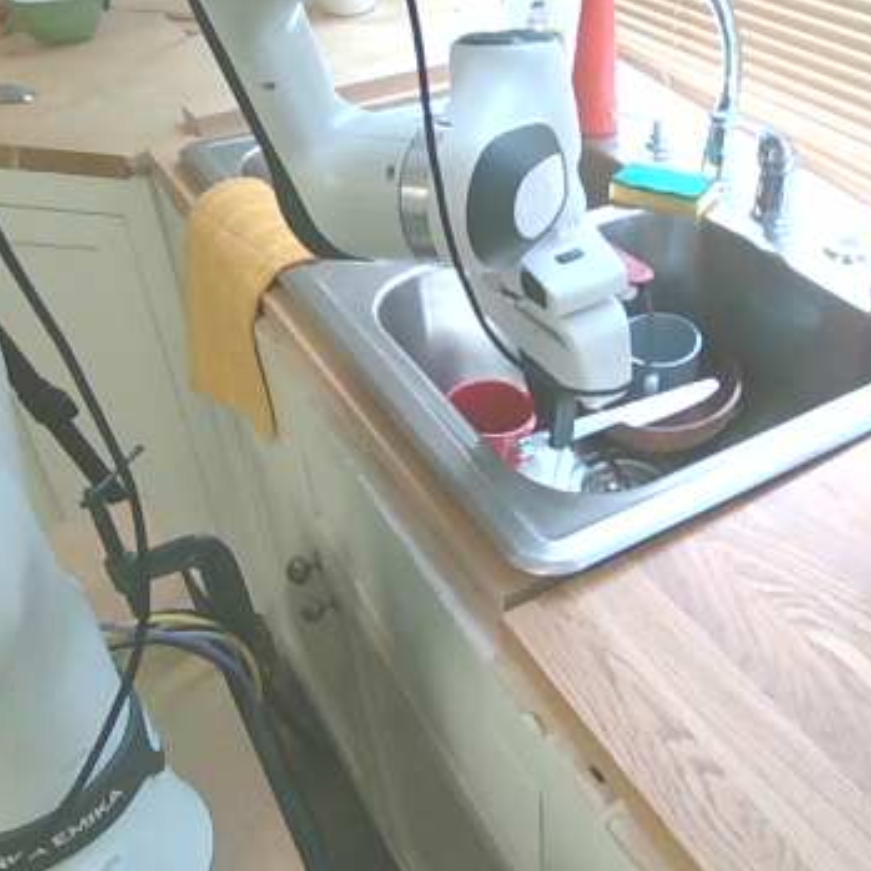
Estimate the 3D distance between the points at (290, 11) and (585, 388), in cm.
30.8
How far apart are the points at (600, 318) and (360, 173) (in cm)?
19.1
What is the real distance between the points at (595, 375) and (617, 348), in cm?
2.5
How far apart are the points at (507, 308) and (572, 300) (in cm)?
11.7
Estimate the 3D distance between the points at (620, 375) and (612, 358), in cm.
1.7
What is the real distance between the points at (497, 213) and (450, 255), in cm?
4.3
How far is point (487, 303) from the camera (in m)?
0.816
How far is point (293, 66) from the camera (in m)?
0.578
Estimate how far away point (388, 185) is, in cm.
59.6
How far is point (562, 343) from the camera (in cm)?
71.9
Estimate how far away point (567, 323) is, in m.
0.685
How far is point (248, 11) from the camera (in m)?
0.511
